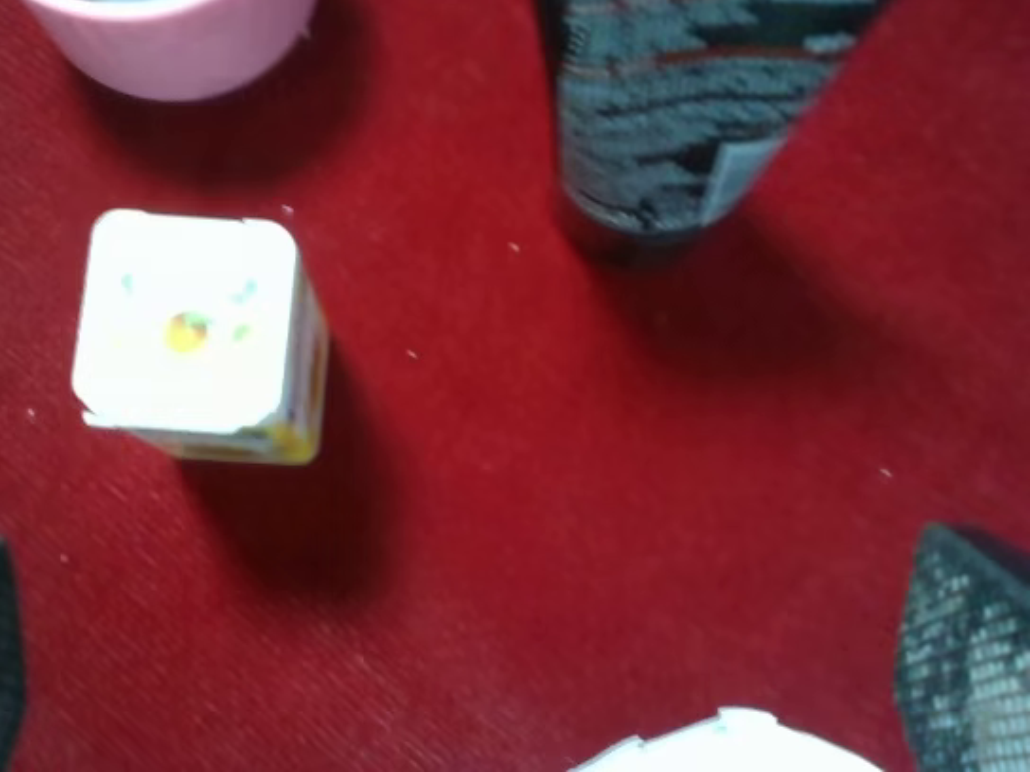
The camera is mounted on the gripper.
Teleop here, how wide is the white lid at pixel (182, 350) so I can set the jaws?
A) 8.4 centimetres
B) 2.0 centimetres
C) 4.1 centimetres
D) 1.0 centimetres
C
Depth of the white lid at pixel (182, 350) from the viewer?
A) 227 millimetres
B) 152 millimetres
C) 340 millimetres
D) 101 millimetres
A
